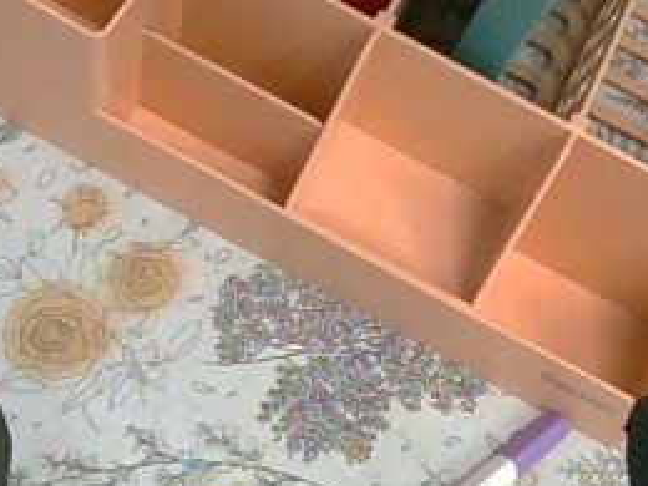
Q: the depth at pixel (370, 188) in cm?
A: around 43.5 cm
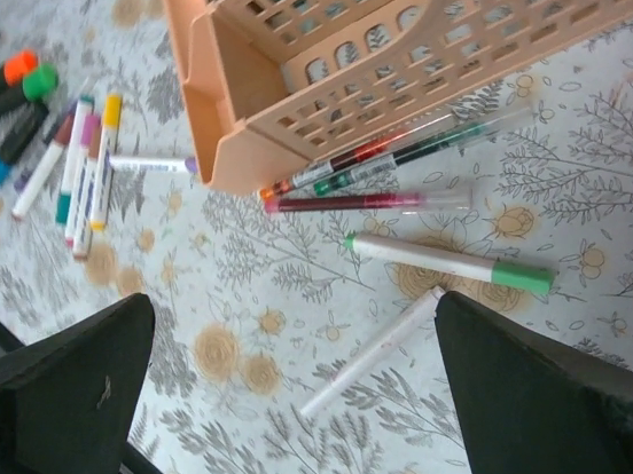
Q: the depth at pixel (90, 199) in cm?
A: around 43.7 cm
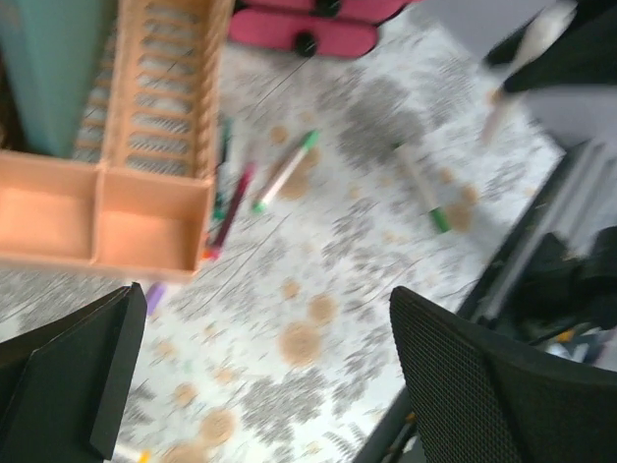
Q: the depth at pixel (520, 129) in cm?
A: around 63.3 cm
